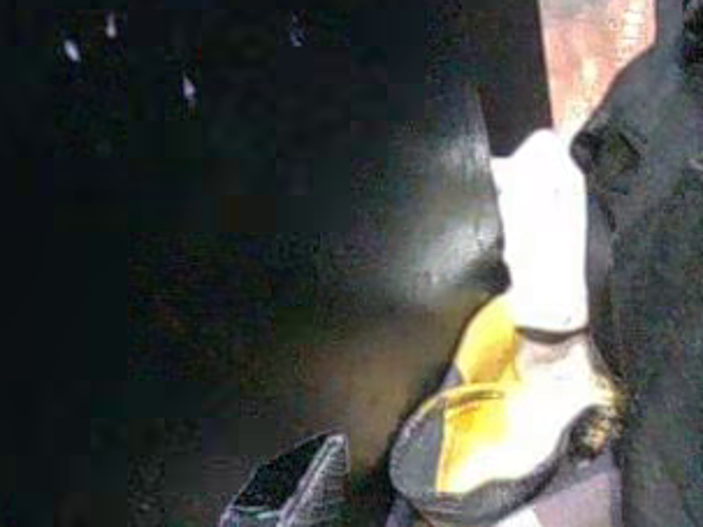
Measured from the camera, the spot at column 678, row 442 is 19.2 cm away.
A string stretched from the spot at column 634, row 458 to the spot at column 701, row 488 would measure 2.0 cm.
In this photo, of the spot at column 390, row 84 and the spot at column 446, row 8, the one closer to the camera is the spot at column 390, row 84.
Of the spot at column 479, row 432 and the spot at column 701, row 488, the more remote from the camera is the spot at column 479, row 432.
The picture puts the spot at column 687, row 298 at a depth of 20.1 cm.
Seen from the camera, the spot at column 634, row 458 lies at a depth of 20.1 cm.
